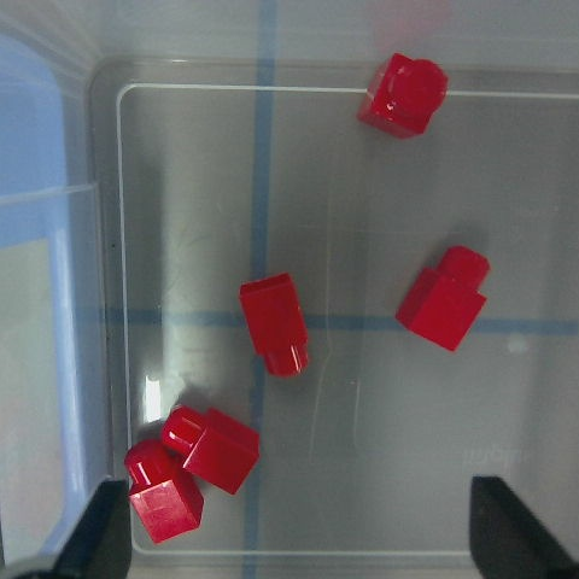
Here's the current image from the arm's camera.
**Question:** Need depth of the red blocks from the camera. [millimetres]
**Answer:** It's roughly 314mm from the lens.

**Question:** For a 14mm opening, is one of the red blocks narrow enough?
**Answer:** No

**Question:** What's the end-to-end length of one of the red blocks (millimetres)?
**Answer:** About 58mm.

